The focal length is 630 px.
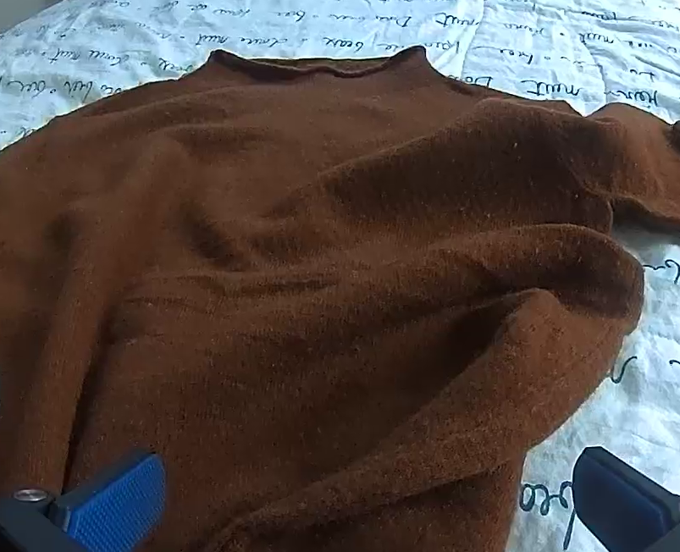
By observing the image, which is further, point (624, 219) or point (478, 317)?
point (624, 219)

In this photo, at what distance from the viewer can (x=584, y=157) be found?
307 millimetres

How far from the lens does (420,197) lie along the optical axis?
317 millimetres

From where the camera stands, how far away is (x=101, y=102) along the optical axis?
0.445 metres

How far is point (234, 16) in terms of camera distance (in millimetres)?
595

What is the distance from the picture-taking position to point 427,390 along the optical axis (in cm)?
22.9

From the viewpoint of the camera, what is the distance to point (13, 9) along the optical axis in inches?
41.35

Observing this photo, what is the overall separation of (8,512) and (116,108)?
16.48 inches

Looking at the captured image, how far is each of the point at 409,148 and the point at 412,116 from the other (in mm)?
91

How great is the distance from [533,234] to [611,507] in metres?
0.170

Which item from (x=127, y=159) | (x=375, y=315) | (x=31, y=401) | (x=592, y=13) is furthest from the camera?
(x=592, y=13)

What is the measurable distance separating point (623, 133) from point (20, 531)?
1.065 ft

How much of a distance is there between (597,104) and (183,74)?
0.329 meters

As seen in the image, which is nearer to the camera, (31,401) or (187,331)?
(31,401)

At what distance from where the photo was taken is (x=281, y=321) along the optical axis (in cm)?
24.4

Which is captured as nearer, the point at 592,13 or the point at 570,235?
the point at 570,235

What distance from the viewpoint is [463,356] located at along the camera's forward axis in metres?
0.240

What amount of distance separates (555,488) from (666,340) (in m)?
0.093

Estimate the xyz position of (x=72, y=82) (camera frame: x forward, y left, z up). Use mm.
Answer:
(489, 228, 166)

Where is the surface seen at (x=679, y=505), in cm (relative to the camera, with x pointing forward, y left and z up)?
(8.4, -5.3, -3.6)

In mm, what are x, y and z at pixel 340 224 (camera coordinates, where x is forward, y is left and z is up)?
(312, 0, 25)

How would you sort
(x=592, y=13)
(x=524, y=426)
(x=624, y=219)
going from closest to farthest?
1. (x=524, y=426)
2. (x=624, y=219)
3. (x=592, y=13)

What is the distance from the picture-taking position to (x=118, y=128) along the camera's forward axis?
0.412 metres
